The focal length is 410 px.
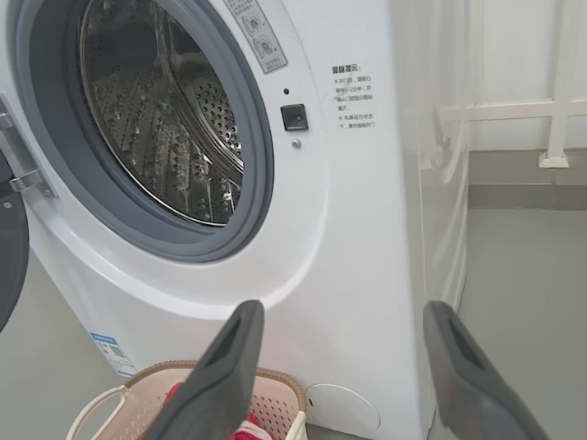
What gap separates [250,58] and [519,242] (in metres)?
0.695

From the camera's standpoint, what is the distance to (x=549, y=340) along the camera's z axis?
57.3 cm

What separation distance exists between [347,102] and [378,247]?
119 millimetres

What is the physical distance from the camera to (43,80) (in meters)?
0.455

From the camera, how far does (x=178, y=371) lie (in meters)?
0.544

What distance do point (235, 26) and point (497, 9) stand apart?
0.738 meters

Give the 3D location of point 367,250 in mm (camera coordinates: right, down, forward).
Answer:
(63, 26, 339)

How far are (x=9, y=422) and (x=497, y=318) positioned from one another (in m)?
0.838

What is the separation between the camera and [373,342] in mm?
389

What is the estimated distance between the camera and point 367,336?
15.31 inches

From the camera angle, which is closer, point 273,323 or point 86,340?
point 273,323

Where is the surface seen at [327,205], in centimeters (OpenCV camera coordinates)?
(2.9, -1.2, 34.3)

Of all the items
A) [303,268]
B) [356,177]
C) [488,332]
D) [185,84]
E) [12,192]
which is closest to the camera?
[356,177]

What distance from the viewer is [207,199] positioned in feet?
2.288

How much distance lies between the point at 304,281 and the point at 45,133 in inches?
13.27

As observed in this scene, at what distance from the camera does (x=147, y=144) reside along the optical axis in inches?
26.36

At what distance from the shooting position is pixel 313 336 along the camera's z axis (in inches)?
16.87

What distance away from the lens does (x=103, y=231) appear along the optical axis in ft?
1.742

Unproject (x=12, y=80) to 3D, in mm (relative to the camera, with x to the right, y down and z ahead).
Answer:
(-297, -147, 456)

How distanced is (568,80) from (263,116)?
0.774 meters

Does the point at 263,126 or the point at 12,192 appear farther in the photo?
the point at 12,192

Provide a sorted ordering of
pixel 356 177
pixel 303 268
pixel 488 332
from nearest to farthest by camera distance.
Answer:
pixel 356 177 → pixel 303 268 → pixel 488 332

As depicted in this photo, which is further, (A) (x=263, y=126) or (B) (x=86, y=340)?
(B) (x=86, y=340)
